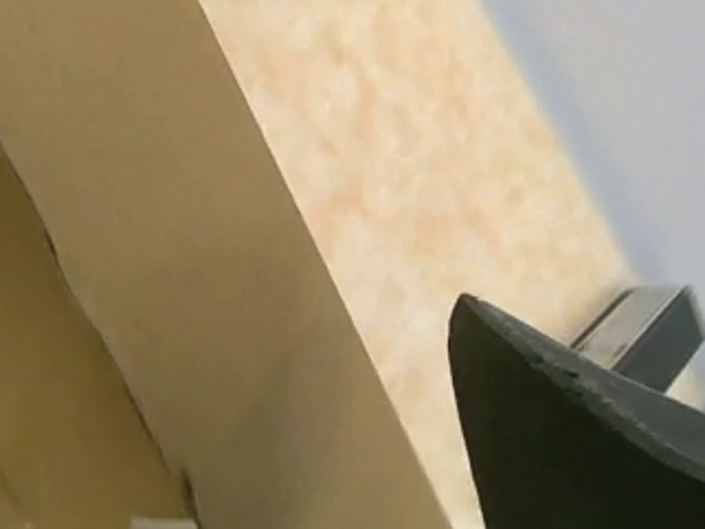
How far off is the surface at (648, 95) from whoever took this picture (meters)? From the lens, the surface at (648, 95) is about 0.627 metres away.
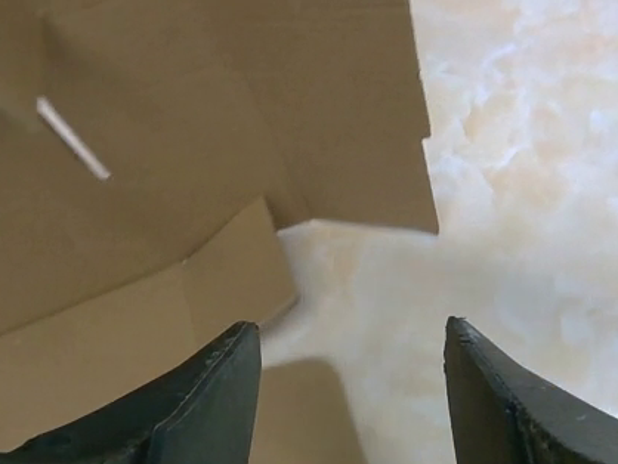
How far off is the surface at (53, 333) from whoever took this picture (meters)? From the lens, the surface at (53, 333) is about 0.272 metres away.
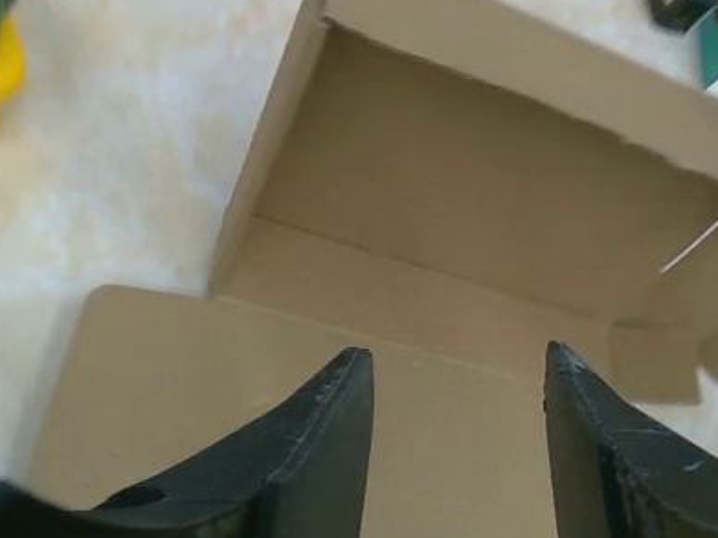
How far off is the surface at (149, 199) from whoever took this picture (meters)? From the lens, the surface at (149, 199) is about 0.405 metres away.
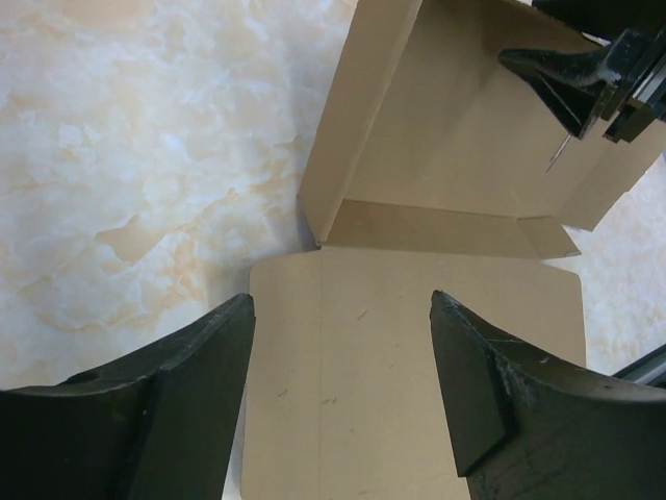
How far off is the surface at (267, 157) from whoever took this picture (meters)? From the lens, the surface at (267, 157) is about 0.332 metres away.
